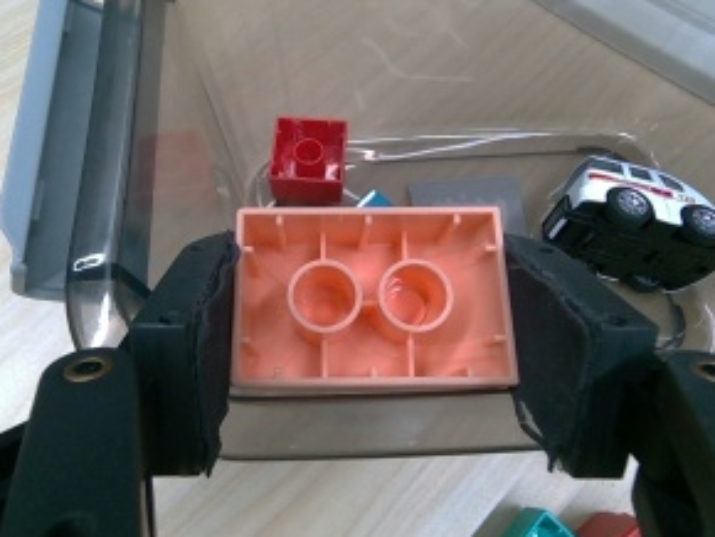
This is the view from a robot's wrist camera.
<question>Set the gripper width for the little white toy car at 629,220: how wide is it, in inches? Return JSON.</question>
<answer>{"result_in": 1.8}</answer>
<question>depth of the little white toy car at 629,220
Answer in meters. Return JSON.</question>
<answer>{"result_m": 0.199}</answer>
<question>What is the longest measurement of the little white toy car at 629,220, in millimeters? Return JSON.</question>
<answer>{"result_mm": 64}</answer>
